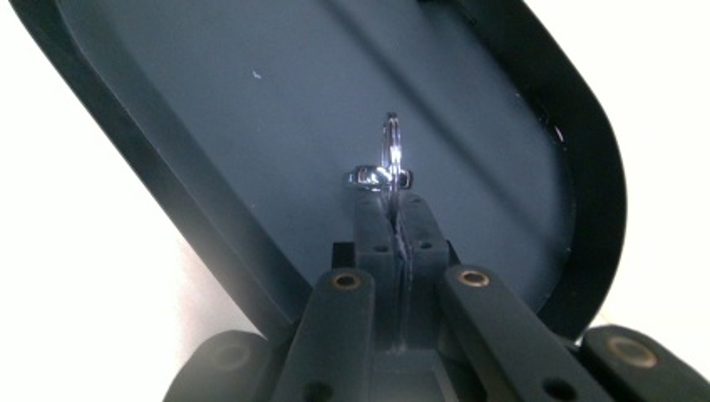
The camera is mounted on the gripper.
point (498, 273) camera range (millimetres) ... 164
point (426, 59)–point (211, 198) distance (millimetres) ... 116
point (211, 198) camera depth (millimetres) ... 162
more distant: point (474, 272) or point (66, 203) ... point (66, 203)
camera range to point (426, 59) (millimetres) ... 166
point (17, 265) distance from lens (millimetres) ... 158
